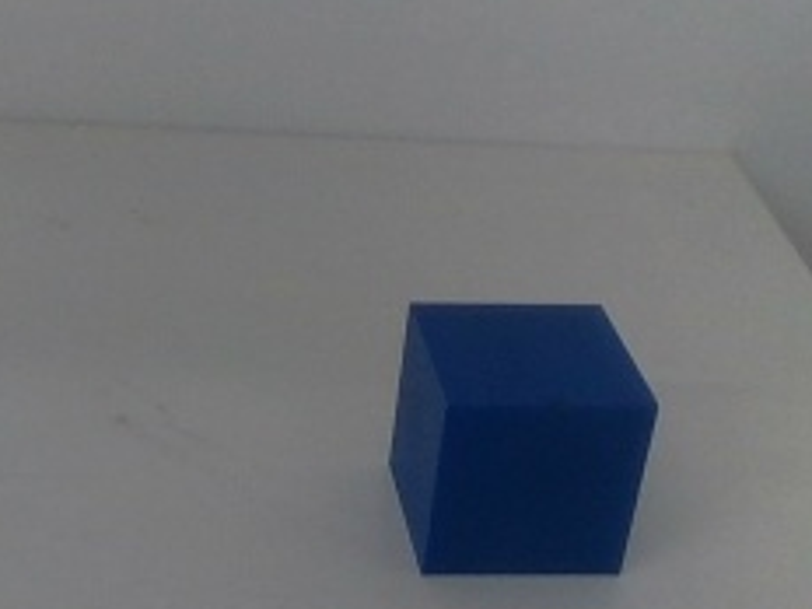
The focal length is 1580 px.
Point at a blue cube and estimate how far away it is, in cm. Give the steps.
Position in the image: (516, 439)
Edges: (525, 306), (525, 572)
Span in the image = 572 - 306 = 266 px
True span ≈ 6.9 cm
Depth = focal length · true span / span in the image = 1580 · 6.9 / 266 = 41.0 cm
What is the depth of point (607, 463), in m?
0.387
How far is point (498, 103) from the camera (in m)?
0.650
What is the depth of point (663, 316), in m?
0.539
